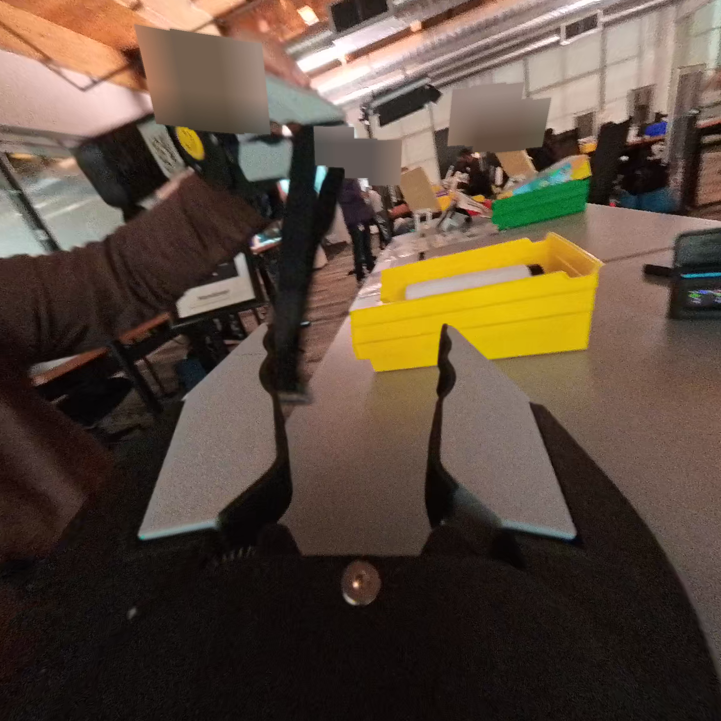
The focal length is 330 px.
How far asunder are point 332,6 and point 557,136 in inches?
107.19

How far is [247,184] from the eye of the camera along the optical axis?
10.77 inches

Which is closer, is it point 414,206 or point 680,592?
point 680,592

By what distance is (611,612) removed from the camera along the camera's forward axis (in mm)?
51

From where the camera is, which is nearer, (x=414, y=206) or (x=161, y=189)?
(x=161, y=189)

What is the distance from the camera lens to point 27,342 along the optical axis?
36.6cm

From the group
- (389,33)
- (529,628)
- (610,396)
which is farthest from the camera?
(389,33)

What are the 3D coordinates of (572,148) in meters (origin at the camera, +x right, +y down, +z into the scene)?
(2.225, -2.236, 3.431)

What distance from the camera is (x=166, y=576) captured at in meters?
0.054

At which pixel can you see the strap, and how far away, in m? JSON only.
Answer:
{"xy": [295, 286], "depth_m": 0.191}

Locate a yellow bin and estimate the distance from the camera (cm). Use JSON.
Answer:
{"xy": [472, 324], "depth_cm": 40.2}

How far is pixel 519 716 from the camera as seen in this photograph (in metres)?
0.039

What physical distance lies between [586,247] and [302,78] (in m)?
0.752

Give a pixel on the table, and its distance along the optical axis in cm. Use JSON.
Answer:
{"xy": [630, 409], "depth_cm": 29.4}

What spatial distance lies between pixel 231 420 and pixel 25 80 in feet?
16.611

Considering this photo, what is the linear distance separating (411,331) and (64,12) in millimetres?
4864

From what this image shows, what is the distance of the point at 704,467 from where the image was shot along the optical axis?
0.231m

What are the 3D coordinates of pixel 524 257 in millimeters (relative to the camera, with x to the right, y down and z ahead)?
(265, -168, 531)

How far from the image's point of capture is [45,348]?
38.4cm

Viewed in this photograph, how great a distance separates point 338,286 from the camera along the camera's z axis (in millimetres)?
4534
